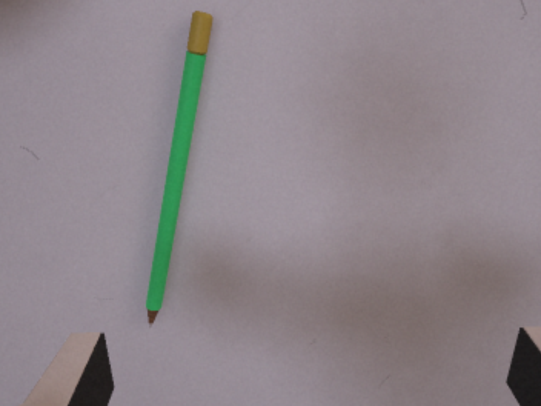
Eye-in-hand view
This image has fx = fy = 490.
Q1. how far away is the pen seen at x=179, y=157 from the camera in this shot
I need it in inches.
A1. Approx. 7.5 inches

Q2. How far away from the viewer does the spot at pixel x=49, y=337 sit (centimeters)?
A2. Approx. 23.3 centimeters

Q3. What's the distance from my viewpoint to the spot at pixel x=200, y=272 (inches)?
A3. Approx. 8.7 inches

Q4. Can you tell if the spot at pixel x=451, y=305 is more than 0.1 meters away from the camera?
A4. Yes

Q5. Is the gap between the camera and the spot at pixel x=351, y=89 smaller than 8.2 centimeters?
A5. No

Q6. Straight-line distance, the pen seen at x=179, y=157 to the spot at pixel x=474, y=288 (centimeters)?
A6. Approx. 14.5 centimeters

